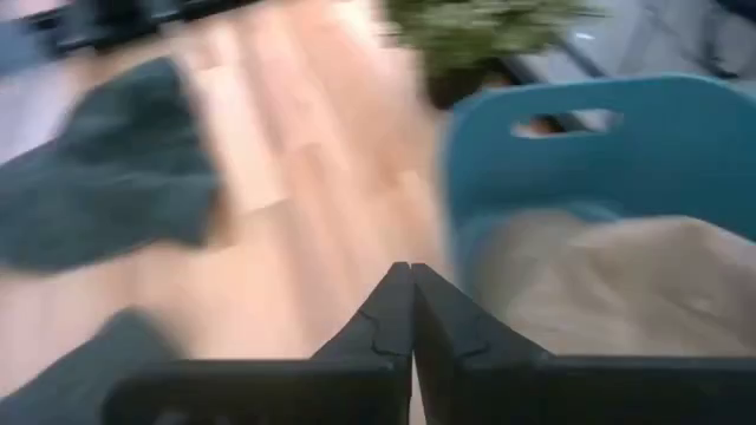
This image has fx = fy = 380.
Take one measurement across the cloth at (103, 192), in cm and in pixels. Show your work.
Real span: about 14.0 cm
Edge pixels: (85, 97), (115, 254)
Apparent span = sqrt((115 - 85)^2 + (254 - 97)^2) = 160 px
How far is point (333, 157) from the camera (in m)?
0.358
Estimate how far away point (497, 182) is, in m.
0.280
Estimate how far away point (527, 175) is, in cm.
27.9
